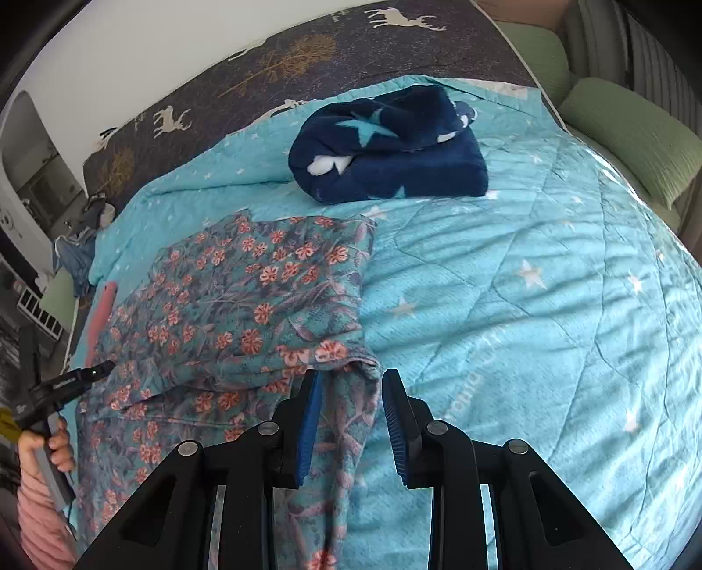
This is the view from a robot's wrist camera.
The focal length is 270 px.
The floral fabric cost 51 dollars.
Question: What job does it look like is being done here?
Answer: Someone seems to be using hand-held grippers to fold or spread a floral cloth on a bed.

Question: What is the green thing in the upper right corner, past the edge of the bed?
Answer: a green cushion

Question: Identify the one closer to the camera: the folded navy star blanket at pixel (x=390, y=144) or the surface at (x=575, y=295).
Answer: The surface at (x=575, y=295).

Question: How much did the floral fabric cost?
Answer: 51 dollars

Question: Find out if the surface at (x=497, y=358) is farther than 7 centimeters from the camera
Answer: Yep.

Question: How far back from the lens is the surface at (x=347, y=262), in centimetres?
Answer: 20.0 centimeters.

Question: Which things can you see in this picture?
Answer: bed, bedding, folded fabrics, cushions, mirror, grippers, a hand

